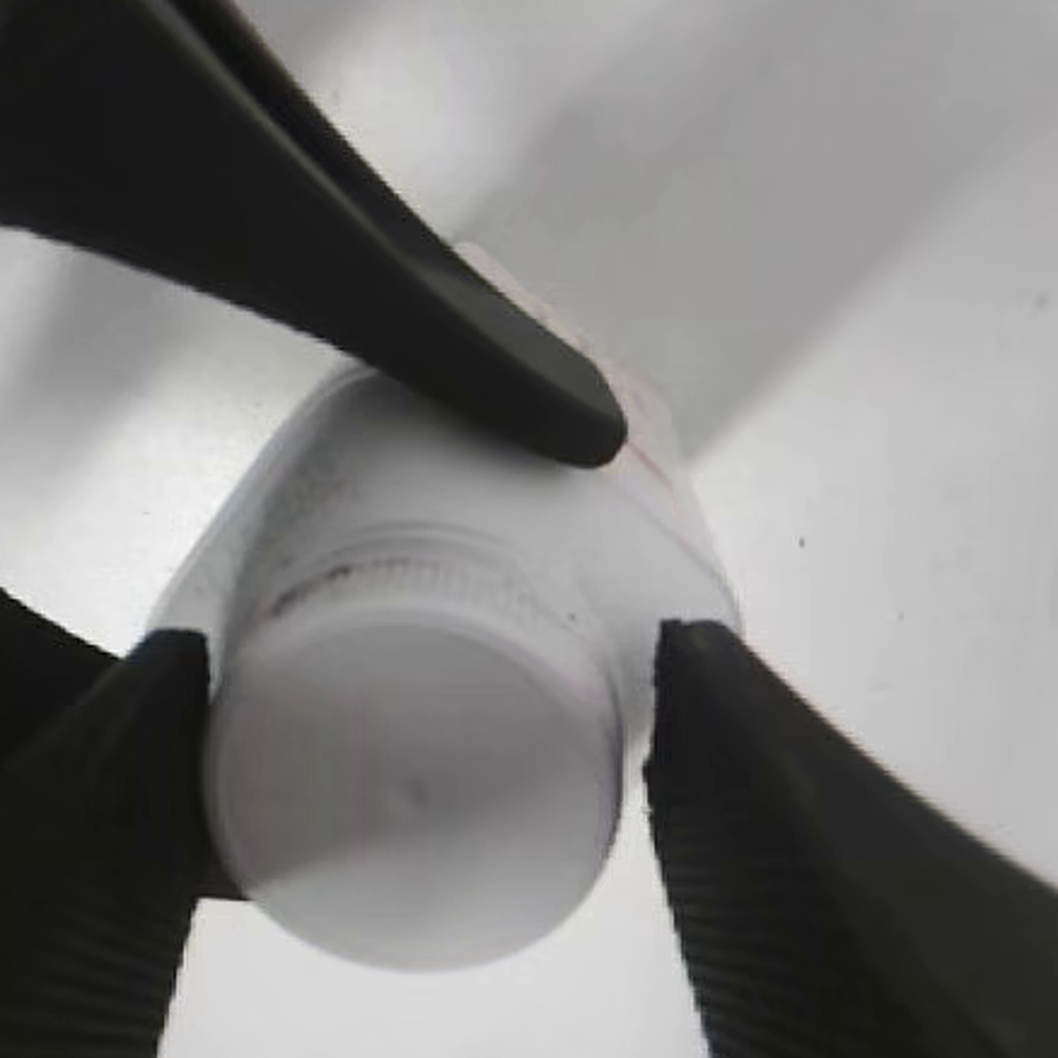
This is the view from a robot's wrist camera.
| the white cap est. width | 3.7 centimeters |
